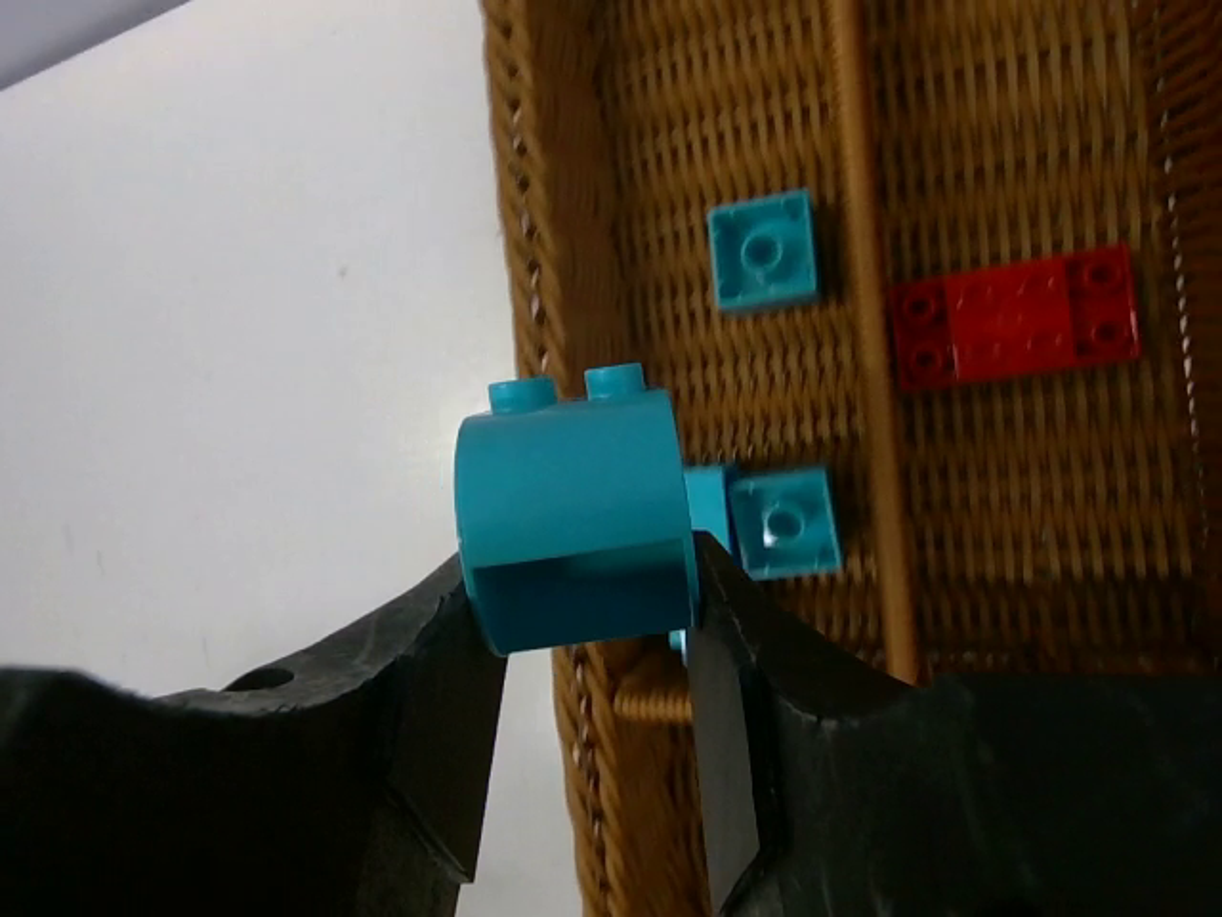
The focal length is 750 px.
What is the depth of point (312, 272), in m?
0.333
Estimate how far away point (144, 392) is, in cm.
37.8
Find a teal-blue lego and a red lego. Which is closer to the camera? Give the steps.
Teal-blue lego: at (569, 501), depth ≈ 10.8 cm
Red lego: at (1012, 316), depth ≈ 21.2 cm
Depths: 10.8 < 21.2
Answer: teal-blue lego
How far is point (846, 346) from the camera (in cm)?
24.4
